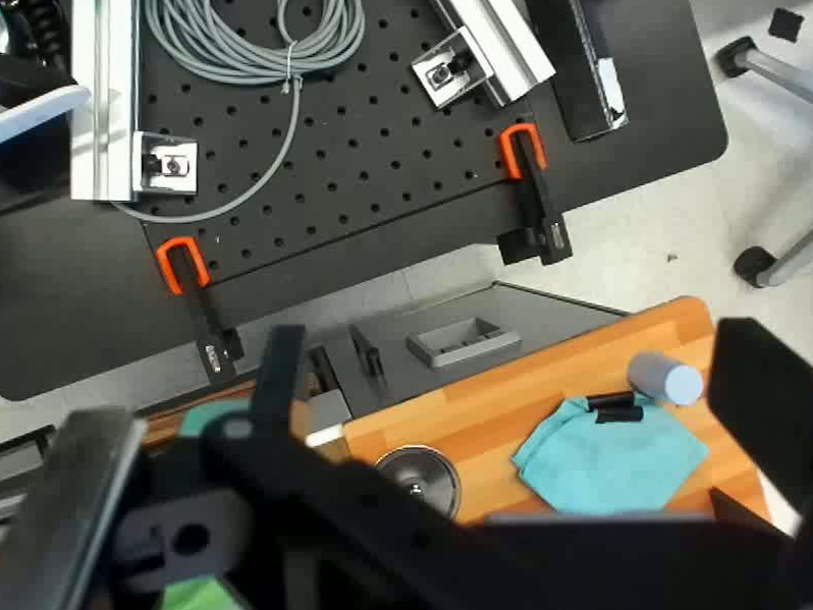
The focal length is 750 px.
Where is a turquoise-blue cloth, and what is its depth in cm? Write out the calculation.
Position in the image: (601, 468)
Edge pixels: (555, 411), (662, 505)
Size in the image = √((662 - 555)² + (505 - 411)²) = 142 px
Real size ≈ 15.2 cm
Distance = focal length · real size / size in the image = 750 · 15.2 / 142 = 80.3 cm
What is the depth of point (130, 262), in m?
0.56
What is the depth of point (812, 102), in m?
1.30
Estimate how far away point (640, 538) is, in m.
0.09
